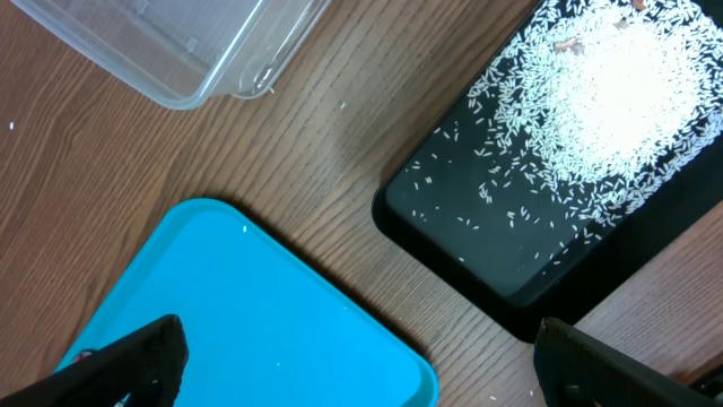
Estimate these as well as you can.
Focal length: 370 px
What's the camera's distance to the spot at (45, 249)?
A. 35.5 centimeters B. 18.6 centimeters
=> A
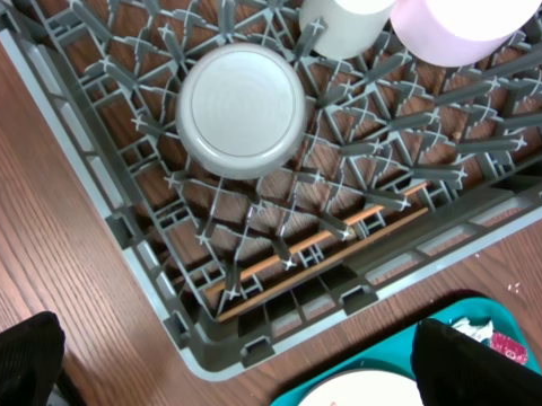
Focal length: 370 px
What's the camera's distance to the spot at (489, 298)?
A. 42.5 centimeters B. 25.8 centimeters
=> A
